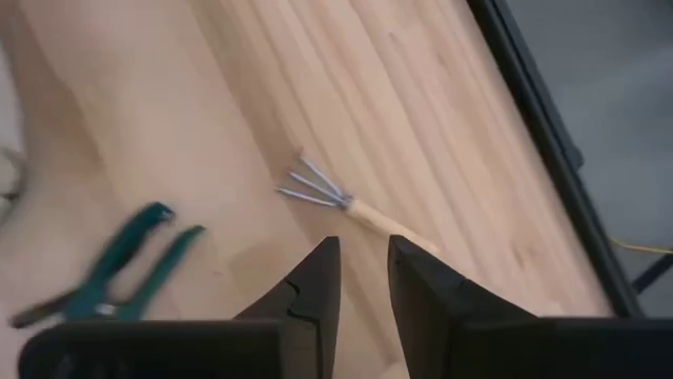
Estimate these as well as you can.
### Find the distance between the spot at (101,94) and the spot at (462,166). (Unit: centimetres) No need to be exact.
It's about 32 cm.

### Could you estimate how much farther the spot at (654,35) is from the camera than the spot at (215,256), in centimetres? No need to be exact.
The gap is 143 cm.

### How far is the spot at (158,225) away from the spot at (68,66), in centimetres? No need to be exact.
I'd say 14 cm.

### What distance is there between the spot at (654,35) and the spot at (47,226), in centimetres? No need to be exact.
About 245 cm.

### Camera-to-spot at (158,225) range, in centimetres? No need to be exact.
Around 25 cm.

